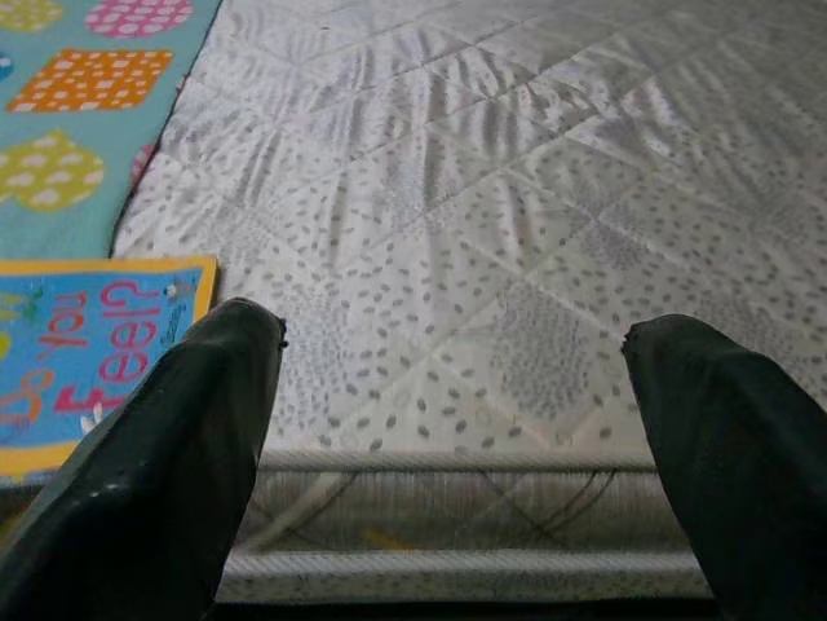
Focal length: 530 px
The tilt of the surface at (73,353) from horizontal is 4 degrees.
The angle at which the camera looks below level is 50 degrees.
